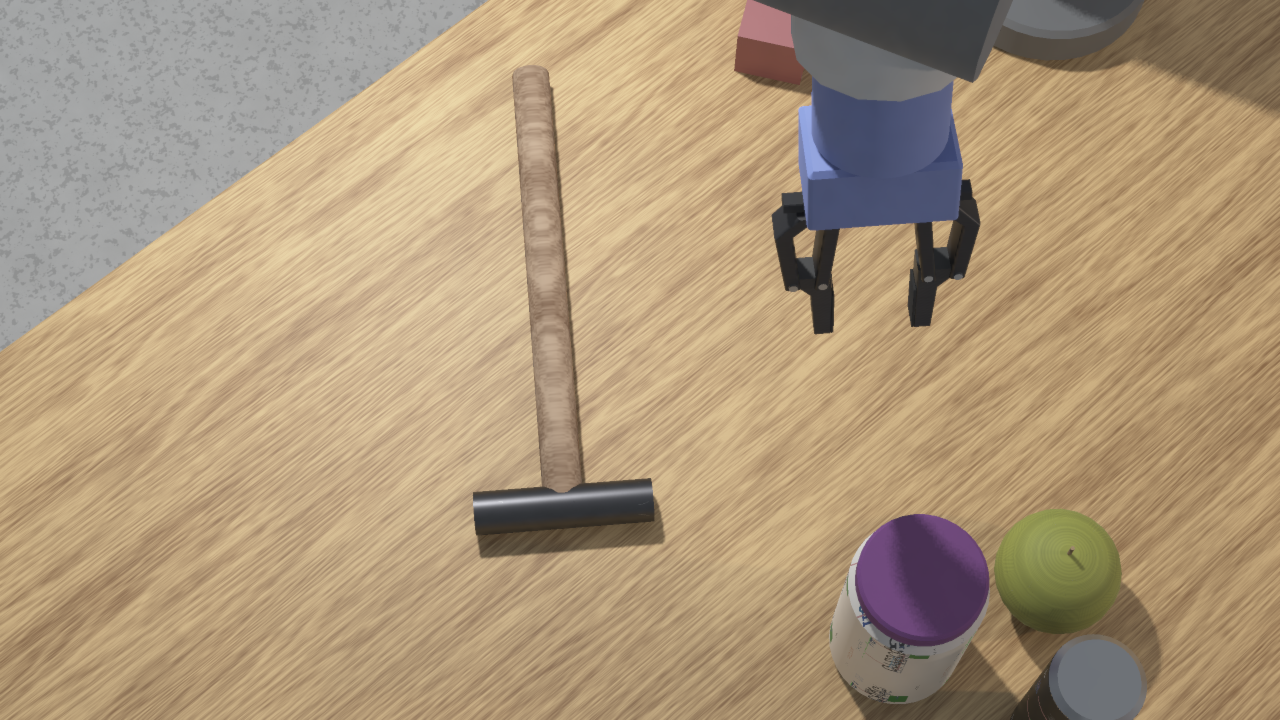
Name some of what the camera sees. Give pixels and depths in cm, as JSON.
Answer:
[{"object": "jar", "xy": [909, 608], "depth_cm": 111.7}]

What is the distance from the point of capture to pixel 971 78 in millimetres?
858

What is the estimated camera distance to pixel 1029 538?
121.1 centimetres

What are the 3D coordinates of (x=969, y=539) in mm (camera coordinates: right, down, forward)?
(182, 99, 1133)

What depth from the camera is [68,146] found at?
2.120 meters

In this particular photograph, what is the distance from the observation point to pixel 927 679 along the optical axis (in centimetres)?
118.0

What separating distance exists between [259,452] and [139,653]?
0.144 metres

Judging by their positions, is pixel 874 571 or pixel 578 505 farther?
pixel 578 505

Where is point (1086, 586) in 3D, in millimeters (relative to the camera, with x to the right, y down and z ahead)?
(260, 132, 1198)

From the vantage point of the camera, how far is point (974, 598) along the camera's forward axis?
1.120 meters

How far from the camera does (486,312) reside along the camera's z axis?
133.4 cm

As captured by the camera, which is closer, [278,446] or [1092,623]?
[1092,623]

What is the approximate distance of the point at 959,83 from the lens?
1.406 m

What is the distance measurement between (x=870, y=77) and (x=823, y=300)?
0.189 metres

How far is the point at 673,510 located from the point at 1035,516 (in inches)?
8.74

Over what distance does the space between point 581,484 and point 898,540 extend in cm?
22.4

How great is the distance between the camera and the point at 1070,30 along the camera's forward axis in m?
1.383

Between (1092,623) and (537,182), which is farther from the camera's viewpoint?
(537,182)
